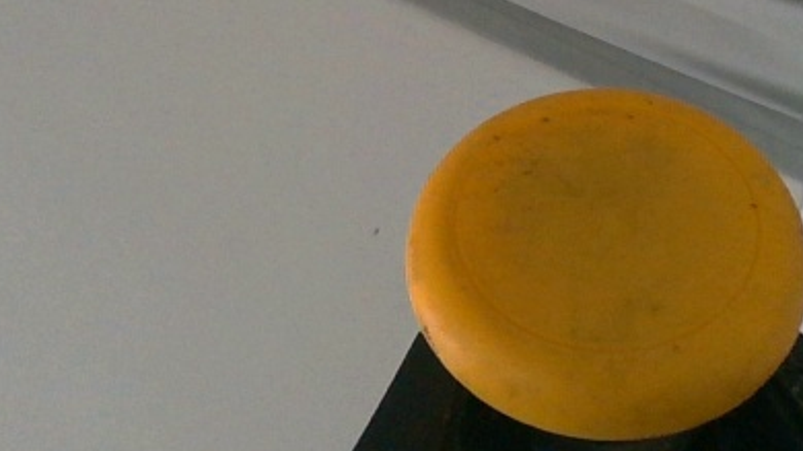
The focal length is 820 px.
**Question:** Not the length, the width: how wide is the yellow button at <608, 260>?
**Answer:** Approximately 33 millimeters.

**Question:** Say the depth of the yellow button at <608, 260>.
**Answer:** Approximately 70 millimeters.

